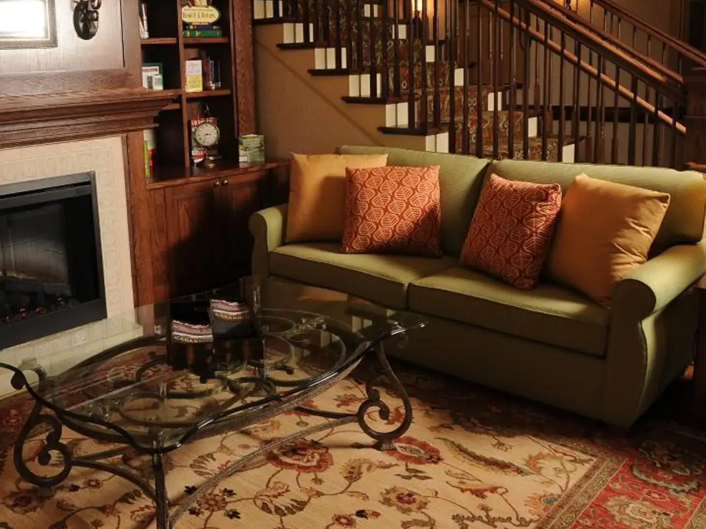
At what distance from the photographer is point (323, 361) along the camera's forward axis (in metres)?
2.74

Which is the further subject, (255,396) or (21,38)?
(21,38)

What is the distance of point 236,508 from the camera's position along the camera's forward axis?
8.40 feet

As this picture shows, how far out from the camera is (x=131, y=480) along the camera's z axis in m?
2.27

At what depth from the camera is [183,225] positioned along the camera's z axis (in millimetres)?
4456

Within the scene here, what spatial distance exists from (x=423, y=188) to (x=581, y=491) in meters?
1.60

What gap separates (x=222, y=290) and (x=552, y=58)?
4.93m

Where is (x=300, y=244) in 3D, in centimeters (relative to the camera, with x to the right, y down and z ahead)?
(-29, -11, 407)

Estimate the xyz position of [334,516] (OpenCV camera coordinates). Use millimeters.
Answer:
(-71, 786, 2530)

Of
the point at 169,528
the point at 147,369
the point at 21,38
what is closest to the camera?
the point at 169,528

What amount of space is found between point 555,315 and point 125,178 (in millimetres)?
2263

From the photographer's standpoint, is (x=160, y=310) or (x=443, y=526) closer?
(x=443, y=526)

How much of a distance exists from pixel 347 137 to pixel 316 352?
2310 millimetres

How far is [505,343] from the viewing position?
3.27 m

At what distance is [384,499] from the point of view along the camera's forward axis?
263 centimetres

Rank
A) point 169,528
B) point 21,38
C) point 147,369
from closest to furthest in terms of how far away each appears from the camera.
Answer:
point 169,528 < point 147,369 < point 21,38

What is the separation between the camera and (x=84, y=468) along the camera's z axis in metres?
2.77

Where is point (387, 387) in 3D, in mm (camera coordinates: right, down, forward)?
(135, 528, 3503)

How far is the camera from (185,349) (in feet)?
9.09

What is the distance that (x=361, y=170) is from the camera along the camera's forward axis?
391 centimetres

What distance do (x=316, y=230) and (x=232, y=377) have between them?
1.53m

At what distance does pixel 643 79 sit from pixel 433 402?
6.25 ft

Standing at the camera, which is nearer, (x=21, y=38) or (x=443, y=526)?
(x=443, y=526)
